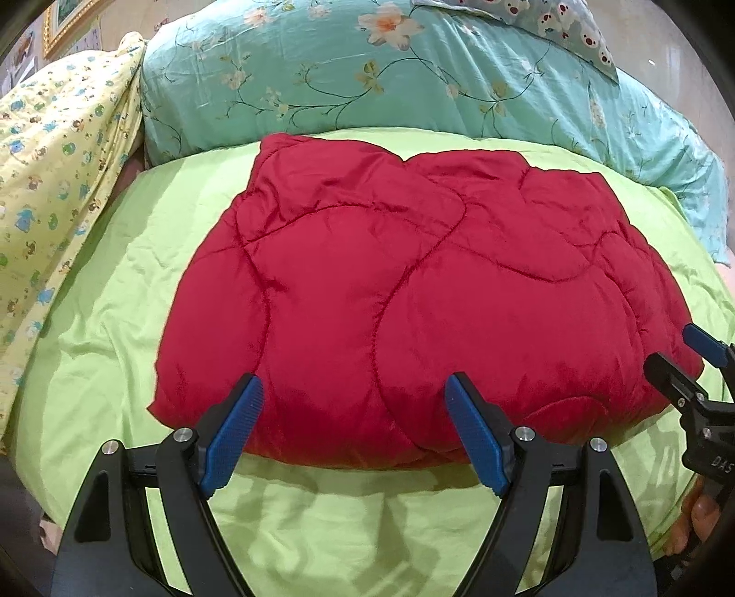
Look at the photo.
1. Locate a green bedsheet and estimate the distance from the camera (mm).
(115, 321), 249 mm
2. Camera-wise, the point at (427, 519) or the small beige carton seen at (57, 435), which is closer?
small beige carton not found
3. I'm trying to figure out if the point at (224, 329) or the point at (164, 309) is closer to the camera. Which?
point at (224, 329)
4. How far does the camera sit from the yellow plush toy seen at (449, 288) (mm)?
not in view
